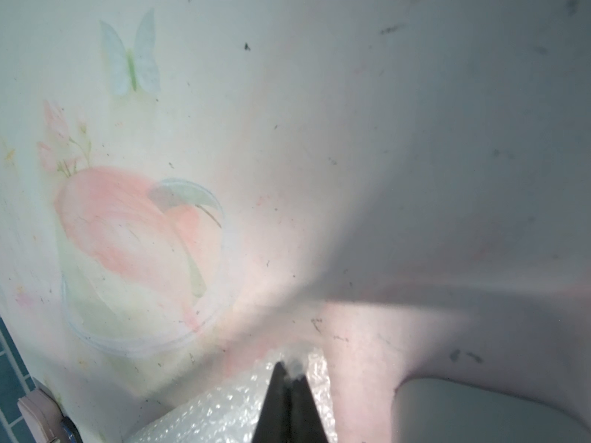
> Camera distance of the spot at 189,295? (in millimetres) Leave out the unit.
151
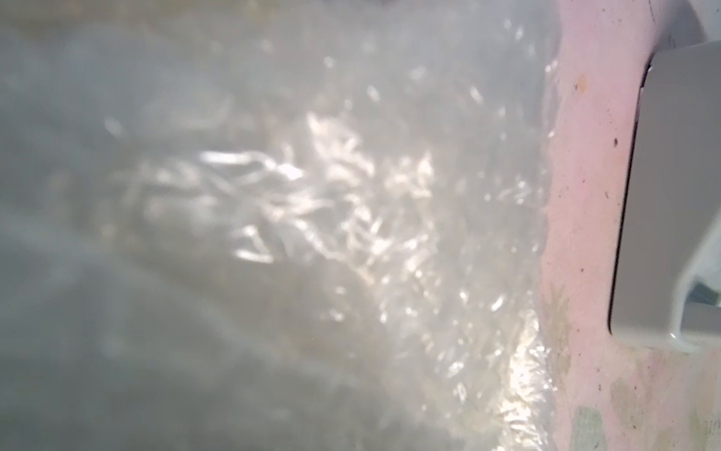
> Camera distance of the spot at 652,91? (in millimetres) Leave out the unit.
170
